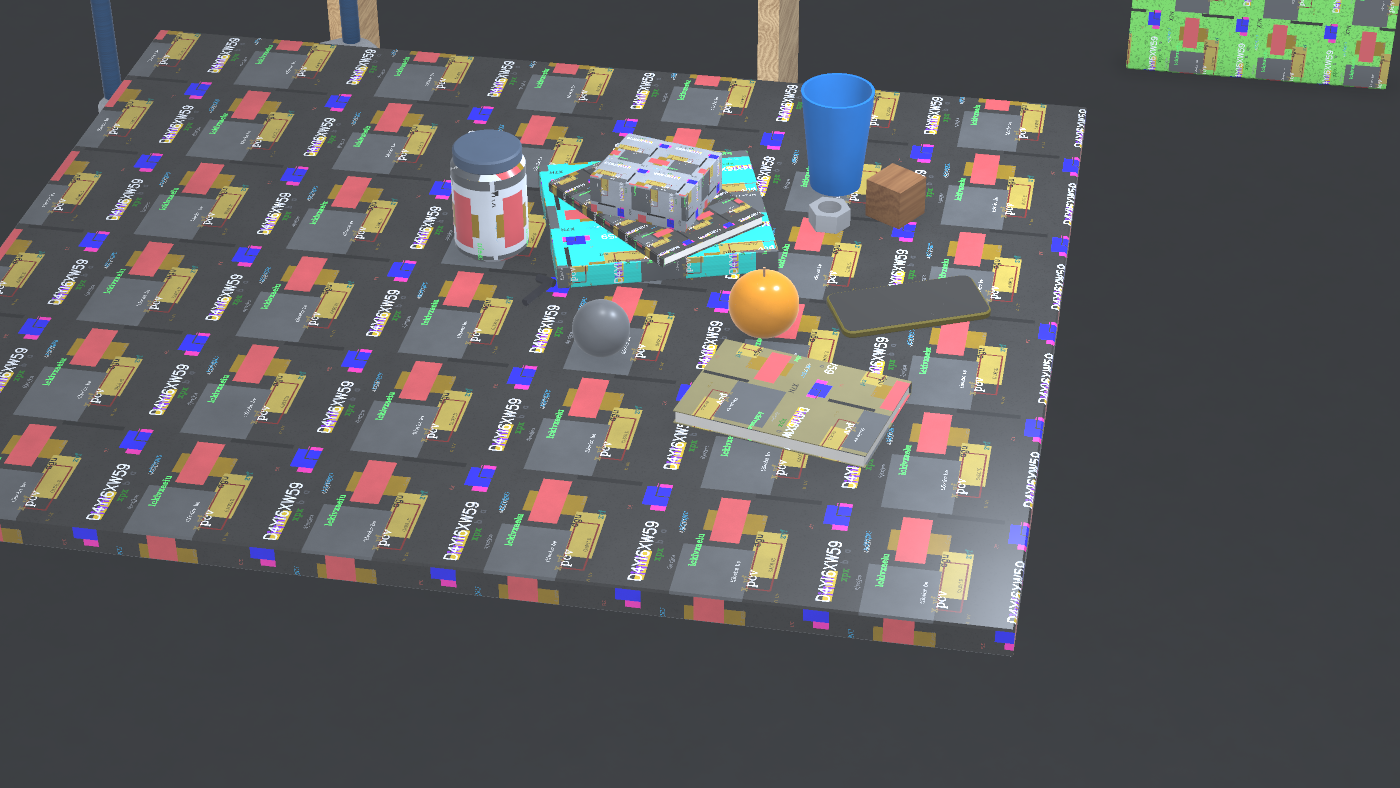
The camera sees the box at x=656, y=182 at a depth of 2.8 m.
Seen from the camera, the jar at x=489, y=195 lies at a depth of 2.8 m.
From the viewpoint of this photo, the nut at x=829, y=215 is 2.9 m away.
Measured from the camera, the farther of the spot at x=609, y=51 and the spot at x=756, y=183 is the spot at x=609, y=51.
